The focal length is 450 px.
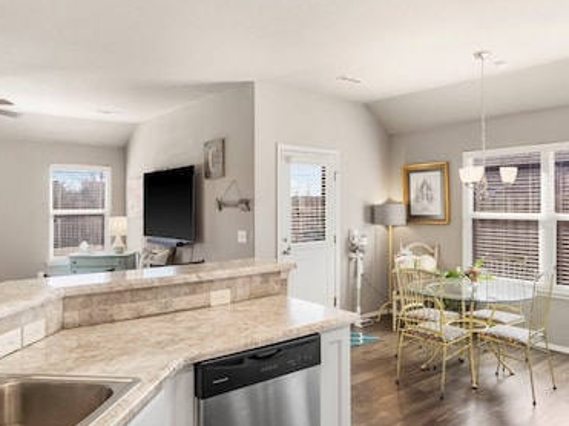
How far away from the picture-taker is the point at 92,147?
24.0 ft

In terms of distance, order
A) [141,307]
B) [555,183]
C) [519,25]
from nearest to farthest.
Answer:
[141,307] < [519,25] < [555,183]

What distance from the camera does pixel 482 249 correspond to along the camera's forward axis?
5.05 metres

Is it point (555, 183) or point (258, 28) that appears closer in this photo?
point (258, 28)

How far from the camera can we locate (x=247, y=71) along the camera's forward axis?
13.6ft

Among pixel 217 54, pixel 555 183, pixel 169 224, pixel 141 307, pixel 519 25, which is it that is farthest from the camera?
pixel 169 224

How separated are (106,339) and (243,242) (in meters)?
2.72

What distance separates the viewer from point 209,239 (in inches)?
203

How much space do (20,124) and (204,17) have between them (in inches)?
181

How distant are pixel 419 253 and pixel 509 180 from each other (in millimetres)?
1664

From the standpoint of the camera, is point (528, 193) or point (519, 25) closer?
point (519, 25)

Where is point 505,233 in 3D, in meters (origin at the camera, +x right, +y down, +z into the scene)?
(2.44, 0.22, 4.84)

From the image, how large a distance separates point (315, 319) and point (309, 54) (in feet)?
7.73

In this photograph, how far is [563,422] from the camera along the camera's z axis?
2.91 meters

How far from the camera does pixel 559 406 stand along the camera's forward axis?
3.14 metres

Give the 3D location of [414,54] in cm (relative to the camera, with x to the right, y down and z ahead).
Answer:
(109, -132, 362)

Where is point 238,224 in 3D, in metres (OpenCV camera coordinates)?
(-0.46, 0.11, 4.69)

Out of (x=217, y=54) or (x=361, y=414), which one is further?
(x=217, y=54)

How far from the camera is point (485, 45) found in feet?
11.0

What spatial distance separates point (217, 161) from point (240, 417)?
3491mm

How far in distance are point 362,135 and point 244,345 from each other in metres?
4.17

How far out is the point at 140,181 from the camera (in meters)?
6.85

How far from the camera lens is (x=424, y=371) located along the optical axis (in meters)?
3.85
